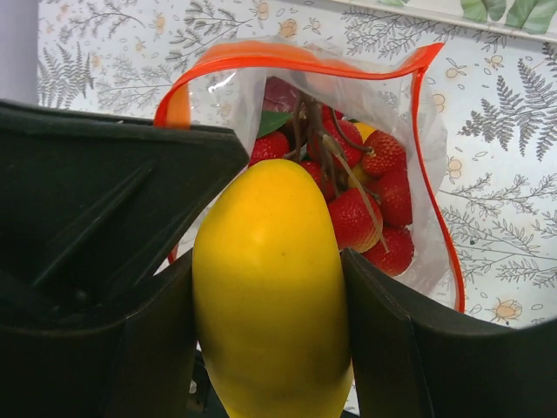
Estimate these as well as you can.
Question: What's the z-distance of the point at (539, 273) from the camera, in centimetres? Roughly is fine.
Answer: 28 centimetres or so.

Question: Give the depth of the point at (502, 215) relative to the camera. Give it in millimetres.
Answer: It's 289 millimetres away.

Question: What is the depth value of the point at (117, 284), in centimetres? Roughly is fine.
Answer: About 11 centimetres.

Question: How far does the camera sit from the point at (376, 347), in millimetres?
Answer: Its depth is about 92 millimetres.

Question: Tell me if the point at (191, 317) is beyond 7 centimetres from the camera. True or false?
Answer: True

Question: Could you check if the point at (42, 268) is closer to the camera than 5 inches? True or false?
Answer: True

